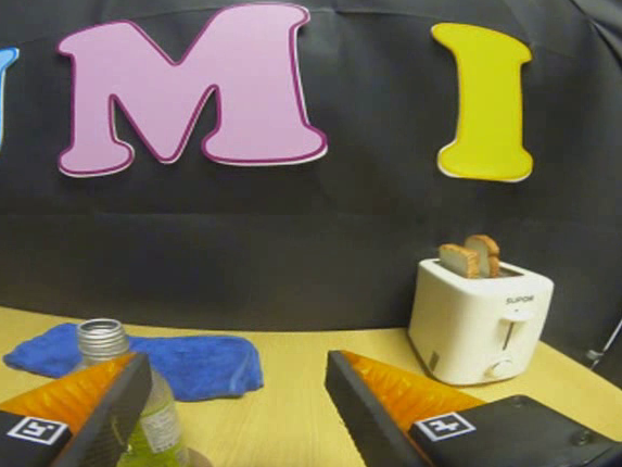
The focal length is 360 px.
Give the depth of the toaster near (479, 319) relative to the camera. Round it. ~34 centimeters
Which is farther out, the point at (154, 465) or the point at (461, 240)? the point at (461, 240)
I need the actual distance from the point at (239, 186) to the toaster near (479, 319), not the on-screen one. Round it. ~33 centimeters
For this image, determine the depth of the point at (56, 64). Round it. ~36 centimeters
